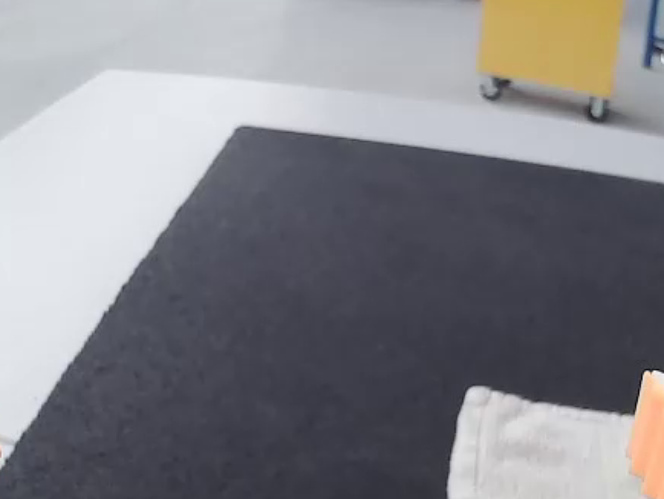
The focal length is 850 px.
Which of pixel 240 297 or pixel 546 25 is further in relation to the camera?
pixel 546 25

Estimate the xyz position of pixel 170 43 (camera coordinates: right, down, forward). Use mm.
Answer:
(-864, -1106, 4363)

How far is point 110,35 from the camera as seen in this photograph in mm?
4460

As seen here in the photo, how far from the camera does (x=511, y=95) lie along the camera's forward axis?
4.042 metres

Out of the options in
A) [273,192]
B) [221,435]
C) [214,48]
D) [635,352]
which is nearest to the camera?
[221,435]

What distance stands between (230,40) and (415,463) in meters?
4.305

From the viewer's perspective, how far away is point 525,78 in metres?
3.941

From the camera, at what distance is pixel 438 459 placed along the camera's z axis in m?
0.428

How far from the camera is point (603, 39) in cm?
373.6

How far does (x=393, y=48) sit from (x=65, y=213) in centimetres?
422.1

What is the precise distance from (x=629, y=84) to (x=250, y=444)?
15.702 feet

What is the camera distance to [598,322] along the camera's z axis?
0.574 meters

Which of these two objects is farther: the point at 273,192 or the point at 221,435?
the point at 273,192

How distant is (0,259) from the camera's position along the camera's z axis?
0.587 m

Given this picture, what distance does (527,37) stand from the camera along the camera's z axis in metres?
3.861

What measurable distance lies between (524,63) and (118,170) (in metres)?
3.450

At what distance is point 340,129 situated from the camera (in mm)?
921

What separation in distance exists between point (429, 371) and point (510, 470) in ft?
0.325

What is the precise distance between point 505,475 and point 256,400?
14.4 cm

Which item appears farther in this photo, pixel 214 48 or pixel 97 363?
pixel 214 48

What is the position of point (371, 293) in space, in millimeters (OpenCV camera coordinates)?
(27, 30, 587)

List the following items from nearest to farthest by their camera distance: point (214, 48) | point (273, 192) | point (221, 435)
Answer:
point (221, 435), point (273, 192), point (214, 48)

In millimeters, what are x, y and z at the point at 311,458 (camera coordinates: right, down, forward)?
(-10, 107, 423)
